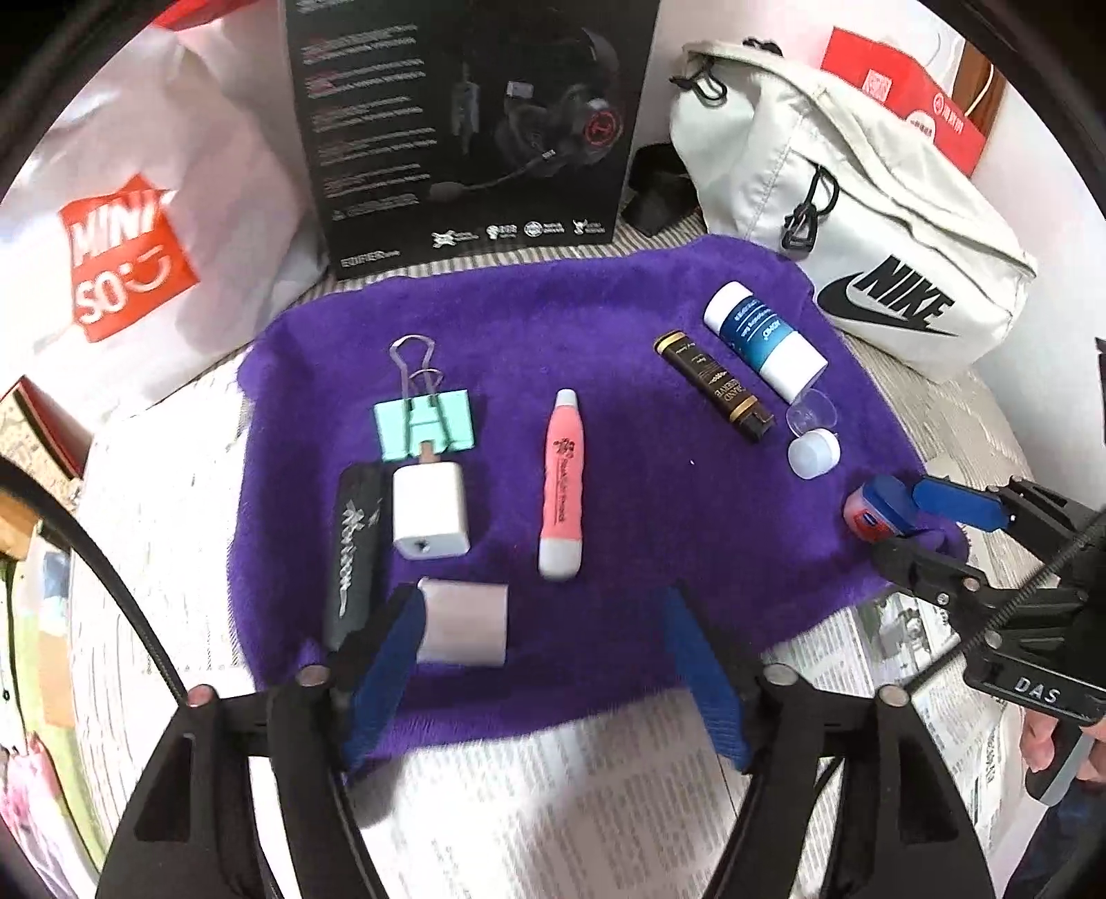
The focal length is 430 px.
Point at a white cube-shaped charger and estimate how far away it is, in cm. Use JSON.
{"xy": [428, 491], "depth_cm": 15.3}
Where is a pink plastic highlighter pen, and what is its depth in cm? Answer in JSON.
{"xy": [562, 538], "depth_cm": 16.3}
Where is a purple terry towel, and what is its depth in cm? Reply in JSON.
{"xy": [681, 501], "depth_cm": 18.8}
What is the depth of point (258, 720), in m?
0.061
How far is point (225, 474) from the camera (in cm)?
18.3
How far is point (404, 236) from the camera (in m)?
0.239
